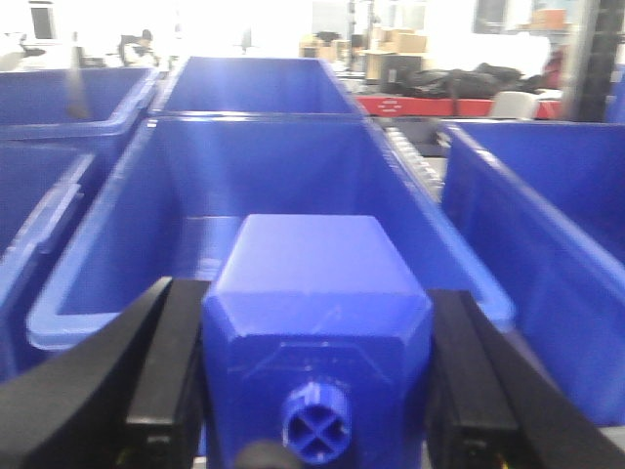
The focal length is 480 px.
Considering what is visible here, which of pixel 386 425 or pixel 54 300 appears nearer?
pixel 386 425

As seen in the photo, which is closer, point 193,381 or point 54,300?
point 193,381

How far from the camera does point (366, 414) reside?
3.40 inches

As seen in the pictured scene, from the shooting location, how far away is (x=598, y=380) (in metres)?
0.453

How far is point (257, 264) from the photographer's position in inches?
4.10

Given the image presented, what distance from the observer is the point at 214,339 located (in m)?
0.087

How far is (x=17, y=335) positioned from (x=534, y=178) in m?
0.774

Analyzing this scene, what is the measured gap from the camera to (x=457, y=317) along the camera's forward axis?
0.101 meters

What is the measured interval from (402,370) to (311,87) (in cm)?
111.3

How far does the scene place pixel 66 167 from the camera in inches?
24.27

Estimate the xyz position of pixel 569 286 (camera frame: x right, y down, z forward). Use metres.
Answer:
(0.268, 0.074, 0.485)

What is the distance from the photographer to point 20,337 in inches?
15.53

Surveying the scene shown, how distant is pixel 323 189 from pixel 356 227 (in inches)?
26.46

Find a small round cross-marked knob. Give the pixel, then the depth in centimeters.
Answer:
[316, 423], 8.2 centimeters

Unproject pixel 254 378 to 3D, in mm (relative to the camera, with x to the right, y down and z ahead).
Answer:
(-8, 29, 83)

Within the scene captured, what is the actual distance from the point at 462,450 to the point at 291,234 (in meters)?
0.065

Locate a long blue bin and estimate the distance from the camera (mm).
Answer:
(108, 259), 463 mm

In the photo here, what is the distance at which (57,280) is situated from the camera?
0.375m

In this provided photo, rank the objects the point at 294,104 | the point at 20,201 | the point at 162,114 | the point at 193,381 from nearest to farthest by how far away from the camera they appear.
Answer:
the point at 193,381
the point at 20,201
the point at 162,114
the point at 294,104
